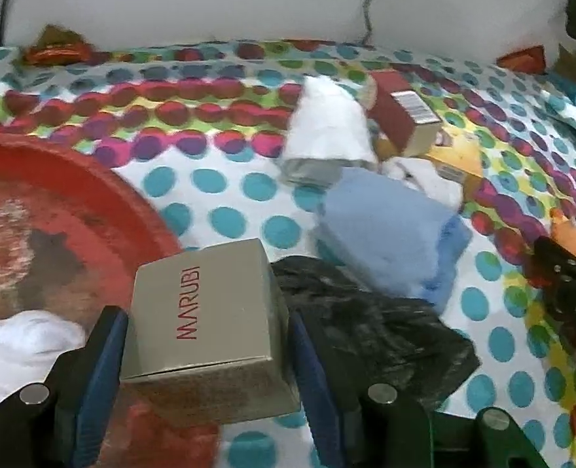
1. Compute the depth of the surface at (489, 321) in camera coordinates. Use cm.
Around 24.5 cm.
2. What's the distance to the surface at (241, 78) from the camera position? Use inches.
Around 13.4 in.
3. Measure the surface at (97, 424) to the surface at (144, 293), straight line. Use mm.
Around 46 mm.
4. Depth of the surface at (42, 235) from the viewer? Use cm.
Around 22.2 cm.
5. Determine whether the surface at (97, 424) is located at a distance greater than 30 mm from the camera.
Yes.
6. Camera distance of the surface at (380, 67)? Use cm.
Around 38.9 cm.
